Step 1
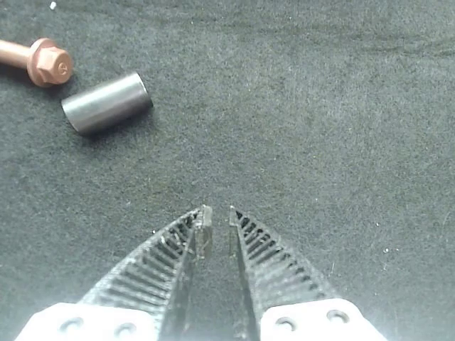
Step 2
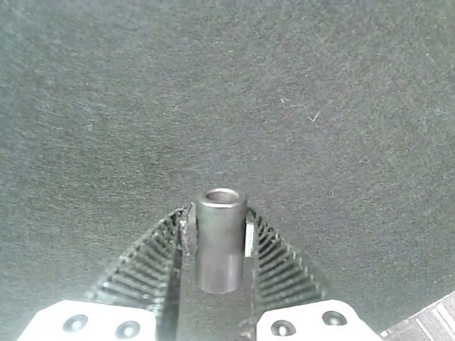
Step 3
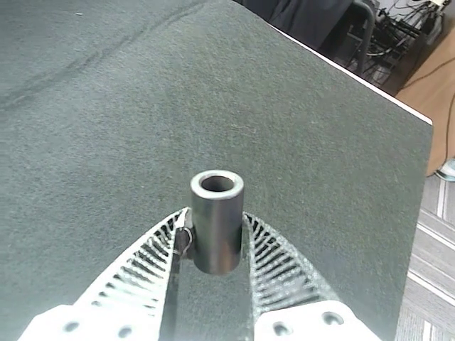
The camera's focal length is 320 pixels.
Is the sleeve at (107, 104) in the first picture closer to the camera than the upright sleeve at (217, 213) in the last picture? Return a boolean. False
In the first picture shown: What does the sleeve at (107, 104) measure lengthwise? 0.036 m.
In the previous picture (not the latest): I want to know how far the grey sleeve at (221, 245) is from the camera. 0.123 m.
